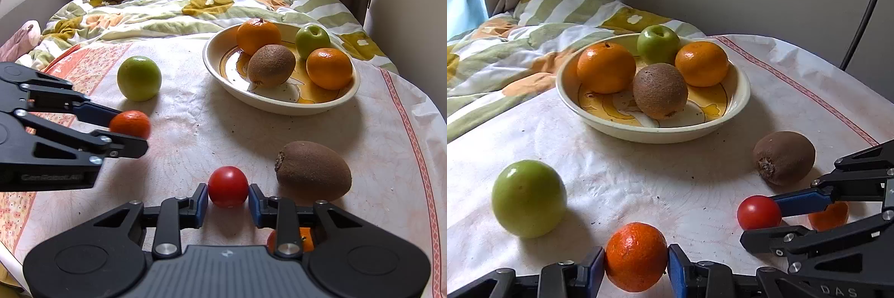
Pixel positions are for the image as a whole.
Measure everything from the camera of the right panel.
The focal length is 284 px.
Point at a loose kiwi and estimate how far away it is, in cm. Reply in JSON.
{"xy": [783, 157], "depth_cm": 20.6}
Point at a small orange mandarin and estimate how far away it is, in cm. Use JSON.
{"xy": [636, 257], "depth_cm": 13.5}
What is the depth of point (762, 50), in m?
0.374
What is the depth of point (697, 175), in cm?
23.4
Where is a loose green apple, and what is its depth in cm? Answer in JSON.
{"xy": [529, 198], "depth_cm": 17.0}
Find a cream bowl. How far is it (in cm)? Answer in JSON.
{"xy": [652, 137], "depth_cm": 22.4}
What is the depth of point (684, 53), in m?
0.277
